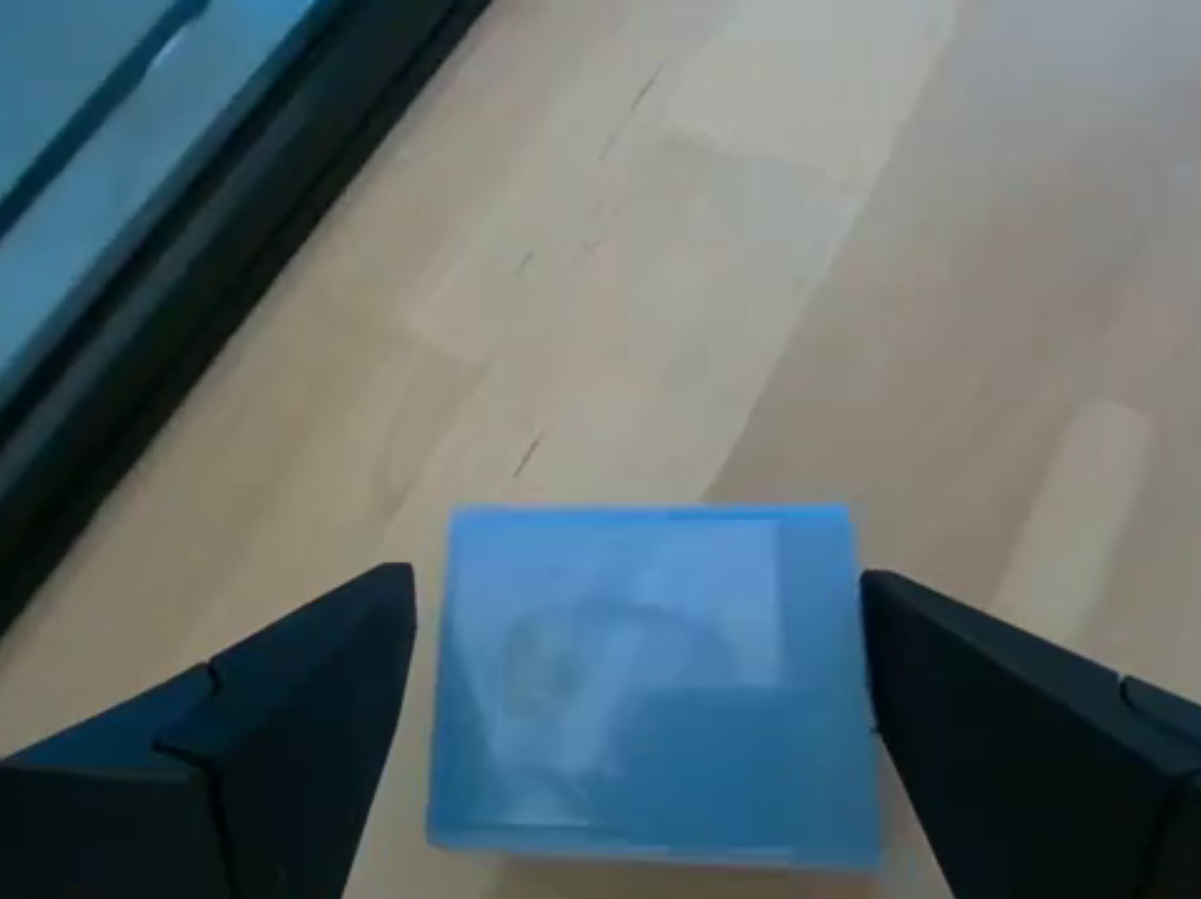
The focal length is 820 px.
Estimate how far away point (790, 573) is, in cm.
10.3
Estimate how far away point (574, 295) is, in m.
0.16
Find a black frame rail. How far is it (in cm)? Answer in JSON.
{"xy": [121, 377], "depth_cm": 15.1}
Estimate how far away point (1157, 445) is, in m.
0.13
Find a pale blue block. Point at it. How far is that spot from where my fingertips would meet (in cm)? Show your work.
Where the fingertips would meet: pixel (630, 602), depth ≈ 11.0 cm
Pale blue block: pixel (649, 679), depth ≈ 10.2 cm
Forward = object depth - fingertip depth = 10.2 - 11.0 = -0.8 cm
Right of the fingertips ≈ 0.2 cm
Down from the fingertips ≈ 0.8 cm
Total distance = sqrt(forward^2 + right^2 + down^2) = sqrt((-0.8)^2 + 0.2^2 + 0.8^2) = 1.1 cm
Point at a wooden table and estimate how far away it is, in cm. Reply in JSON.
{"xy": [1048, 327], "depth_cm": 14.0}
